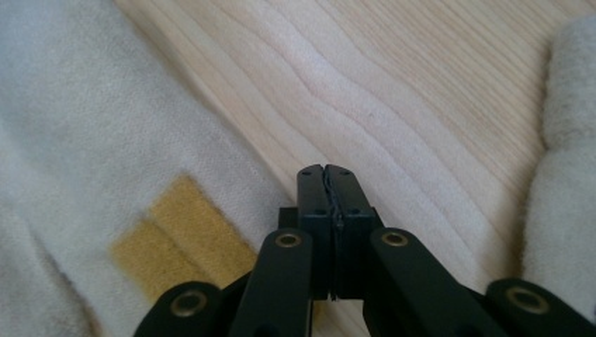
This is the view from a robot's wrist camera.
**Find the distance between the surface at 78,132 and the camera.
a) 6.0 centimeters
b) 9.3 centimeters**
b) 9.3 centimeters

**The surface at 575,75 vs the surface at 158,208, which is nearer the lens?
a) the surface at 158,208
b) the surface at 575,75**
a) the surface at 158,208

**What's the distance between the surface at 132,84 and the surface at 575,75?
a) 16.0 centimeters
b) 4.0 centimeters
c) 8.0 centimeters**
a) 16.0 centimeters

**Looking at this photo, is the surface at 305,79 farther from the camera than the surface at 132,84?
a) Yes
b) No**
a) Yes

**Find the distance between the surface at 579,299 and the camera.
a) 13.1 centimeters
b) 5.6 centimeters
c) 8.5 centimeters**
c) 8.5 centimeters

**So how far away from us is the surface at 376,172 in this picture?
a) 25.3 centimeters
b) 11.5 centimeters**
b) 11.5 centimeters

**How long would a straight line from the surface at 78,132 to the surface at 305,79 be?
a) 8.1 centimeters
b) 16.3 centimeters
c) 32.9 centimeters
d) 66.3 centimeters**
a) 8.1 centimeters

